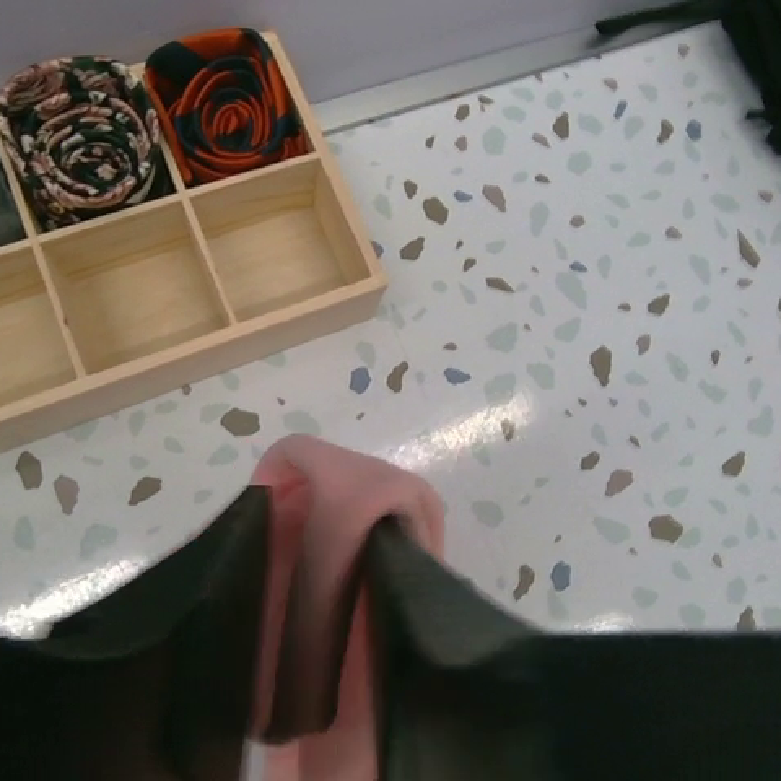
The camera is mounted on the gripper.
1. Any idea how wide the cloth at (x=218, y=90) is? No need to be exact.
Roughly 7 centimetres
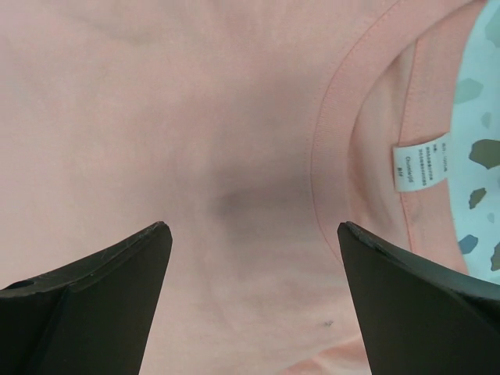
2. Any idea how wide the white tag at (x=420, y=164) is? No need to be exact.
Roughly 3 centimetres
